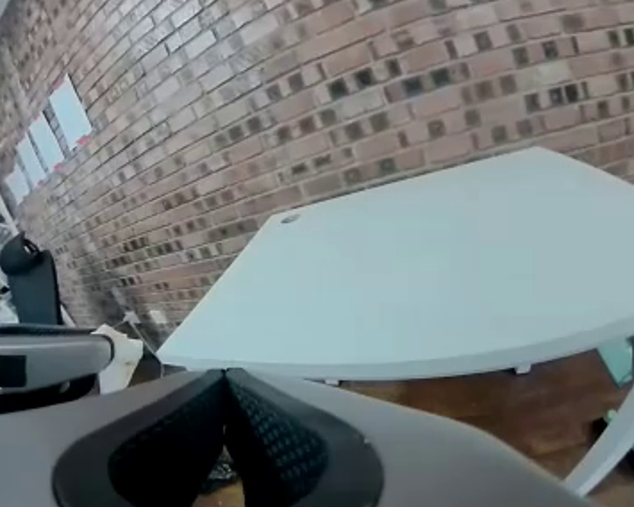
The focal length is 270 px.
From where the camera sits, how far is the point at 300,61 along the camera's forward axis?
648 mm

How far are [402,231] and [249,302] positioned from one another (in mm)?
293

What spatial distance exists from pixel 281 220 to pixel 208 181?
12.27 inches

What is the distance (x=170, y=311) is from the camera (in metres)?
1.19

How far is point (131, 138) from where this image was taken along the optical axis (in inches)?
31.44

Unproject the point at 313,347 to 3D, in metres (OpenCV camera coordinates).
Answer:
(-0.001, 0.108, 0.312)

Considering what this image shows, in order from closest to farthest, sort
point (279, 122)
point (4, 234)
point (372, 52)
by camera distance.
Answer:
point (372, 52) < point (279, 122) < point (4, 234)

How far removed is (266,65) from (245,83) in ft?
0.27

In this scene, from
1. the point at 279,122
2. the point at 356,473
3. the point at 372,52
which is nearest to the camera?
the point at 356,473

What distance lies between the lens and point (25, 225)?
116.8cm

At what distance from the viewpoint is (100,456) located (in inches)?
1.45

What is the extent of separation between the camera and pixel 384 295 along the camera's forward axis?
35.7cm

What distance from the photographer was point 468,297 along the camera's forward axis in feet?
1.01

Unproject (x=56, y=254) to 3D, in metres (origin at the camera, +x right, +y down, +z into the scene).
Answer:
(-1.666, 0.026, 1.217)

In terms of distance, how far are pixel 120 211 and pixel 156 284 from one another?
39.7 centimetres

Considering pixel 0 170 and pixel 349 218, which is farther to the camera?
pixel 0 170

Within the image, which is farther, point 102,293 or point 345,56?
point 102,293

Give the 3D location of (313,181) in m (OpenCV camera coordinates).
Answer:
(-0.005, -0.214, 0.803)

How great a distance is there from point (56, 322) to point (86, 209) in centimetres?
59.1

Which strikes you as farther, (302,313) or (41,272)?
(41,272)

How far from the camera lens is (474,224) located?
0.44 metres

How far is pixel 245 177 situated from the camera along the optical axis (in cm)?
82.5

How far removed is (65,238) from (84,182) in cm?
51.1
